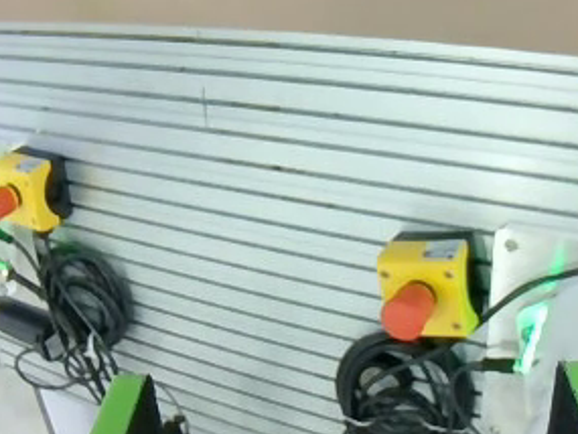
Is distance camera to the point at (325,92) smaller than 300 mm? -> No.
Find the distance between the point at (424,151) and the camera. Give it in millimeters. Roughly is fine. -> 610
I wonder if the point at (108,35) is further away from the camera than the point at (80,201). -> No.
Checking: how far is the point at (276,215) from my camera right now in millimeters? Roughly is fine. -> 723
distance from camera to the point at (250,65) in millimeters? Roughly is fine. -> 659
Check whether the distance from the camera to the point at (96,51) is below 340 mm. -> No.
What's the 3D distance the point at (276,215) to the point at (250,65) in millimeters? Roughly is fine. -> 152
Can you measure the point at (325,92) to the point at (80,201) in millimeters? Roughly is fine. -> 376
